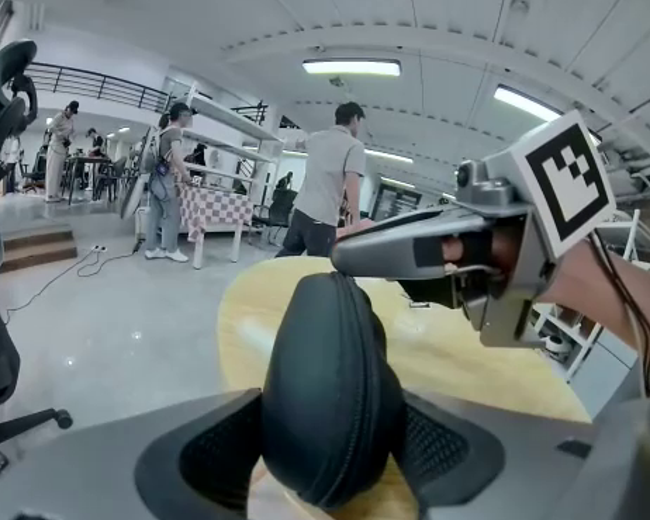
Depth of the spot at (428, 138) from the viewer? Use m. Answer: 3.898 m.
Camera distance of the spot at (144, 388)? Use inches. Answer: 26.7 in.
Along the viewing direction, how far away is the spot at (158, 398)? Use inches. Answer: 26.3 in.
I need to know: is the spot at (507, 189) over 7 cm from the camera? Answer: Yes.
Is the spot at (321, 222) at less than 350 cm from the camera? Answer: Yes.
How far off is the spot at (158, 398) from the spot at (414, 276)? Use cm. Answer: 111.7 cm.
